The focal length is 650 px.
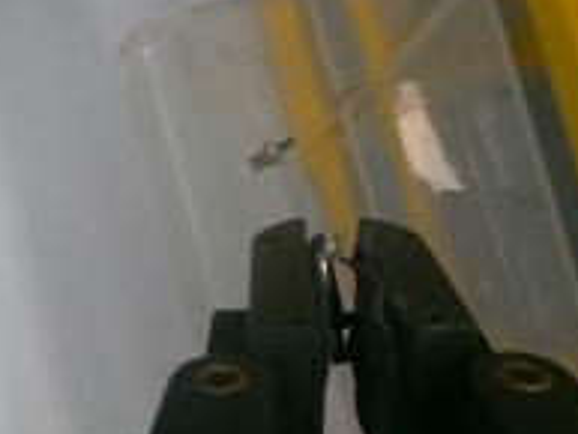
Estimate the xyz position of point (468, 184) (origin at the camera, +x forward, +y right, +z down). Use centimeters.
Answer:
(17.9, 4.9, -0.9)

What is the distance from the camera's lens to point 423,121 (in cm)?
19.5

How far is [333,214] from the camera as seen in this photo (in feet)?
1.019

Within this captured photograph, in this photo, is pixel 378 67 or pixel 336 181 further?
pixel 336 181

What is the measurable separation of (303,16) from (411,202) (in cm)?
8.6

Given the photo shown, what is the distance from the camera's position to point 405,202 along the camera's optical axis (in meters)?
0.216

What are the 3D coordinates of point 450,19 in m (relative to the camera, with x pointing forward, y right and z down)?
(0.158, 0.039, -0.047)

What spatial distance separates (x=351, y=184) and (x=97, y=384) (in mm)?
152

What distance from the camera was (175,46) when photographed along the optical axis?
0.131 metres

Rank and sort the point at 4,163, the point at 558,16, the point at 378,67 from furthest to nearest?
1. the point at 4,163
2. the point at 378,67
3. the point at 558,16

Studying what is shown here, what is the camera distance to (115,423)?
0.301 m

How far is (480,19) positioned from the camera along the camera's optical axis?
0.479ft

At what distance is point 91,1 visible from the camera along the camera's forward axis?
0.319 m

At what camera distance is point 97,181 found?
0.311 metres

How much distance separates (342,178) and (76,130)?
0.426 feet

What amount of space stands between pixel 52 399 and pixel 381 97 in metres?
0.205

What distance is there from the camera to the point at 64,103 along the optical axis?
0.312 meters

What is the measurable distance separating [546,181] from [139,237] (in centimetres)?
21.3

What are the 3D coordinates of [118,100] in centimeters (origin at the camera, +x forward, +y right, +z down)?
(31.6, -8.3, -5.7)

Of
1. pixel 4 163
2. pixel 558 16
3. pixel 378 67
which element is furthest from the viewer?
pixel 4 163

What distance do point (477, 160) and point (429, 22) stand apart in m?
0.037

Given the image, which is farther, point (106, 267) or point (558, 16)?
point (106, 267)
